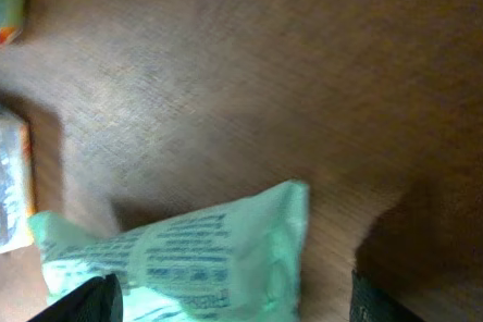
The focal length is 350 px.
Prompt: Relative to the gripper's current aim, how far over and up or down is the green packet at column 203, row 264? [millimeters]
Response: 6mm to the left and 13mm up.

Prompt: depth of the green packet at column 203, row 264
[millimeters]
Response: Close to 88mm.

